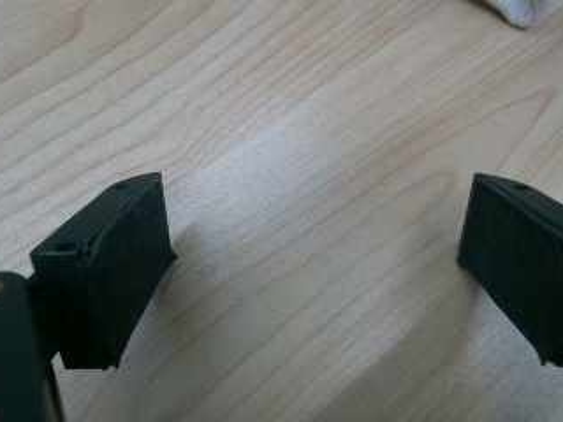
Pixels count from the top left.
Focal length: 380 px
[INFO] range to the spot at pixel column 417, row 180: 111mm
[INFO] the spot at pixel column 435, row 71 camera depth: 128mm
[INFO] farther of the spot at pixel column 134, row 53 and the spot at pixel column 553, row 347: the spot at pixel column 134, row 53
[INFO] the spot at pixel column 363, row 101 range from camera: 123mm
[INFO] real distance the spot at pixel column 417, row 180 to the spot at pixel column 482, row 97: 41mm
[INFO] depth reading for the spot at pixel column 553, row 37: 134mm
